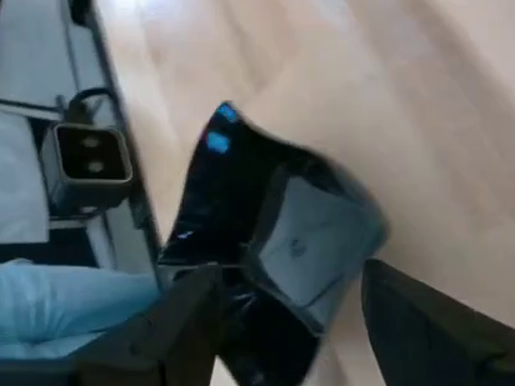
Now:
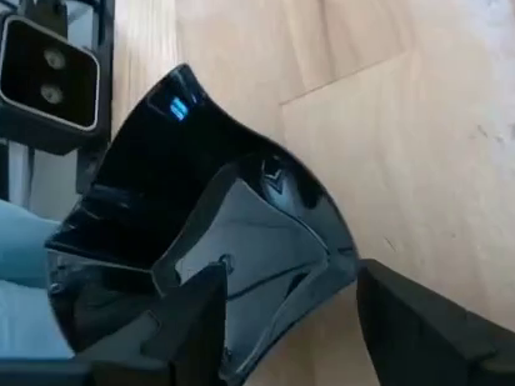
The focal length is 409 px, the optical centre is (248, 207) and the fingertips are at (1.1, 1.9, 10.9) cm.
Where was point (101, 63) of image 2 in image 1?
[123, 131]
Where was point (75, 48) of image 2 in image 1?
[101, 130]
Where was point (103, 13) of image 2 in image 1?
[114, 95]
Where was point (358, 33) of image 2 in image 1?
[265, 47]
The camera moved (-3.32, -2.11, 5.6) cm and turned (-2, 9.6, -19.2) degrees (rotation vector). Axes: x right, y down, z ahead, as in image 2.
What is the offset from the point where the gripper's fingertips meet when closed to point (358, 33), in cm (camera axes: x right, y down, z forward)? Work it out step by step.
Match in image 1: (265, 47)
Lens distortion: small
Without the rotation = (265, 47) rotated by (2, -9.6, 19.2) degrees = (252, 34)
Shift in x = 252 - 358 = -106 px
Pixels from centre = 252 - 248 = 4 px
Depth = (focal length * move right - pixels from centre * move ahead) / shift = (409 * (-3.32) - 4 * 5.6) / (-106) = (-1357.88 - 22.4) / (-106) = -1380.28 / (-106) = 13.0 cm
Right of the camera = (x - centre x) * depth / focal length = (358 - 248) * 13.0 / 409 = 3.5 cm
Down from the camera = (y - centre y) * depth / focal length = (33 - 207) * 13.0 / 409 = -5.5 cm
From the fingertips = (right, down, depth) - fingertips = (3.5, -5.5, 13.0) - (1.1, 1.9, 10.9) = (2.4, -7.4, 2.1) cm
Between the fingers? no
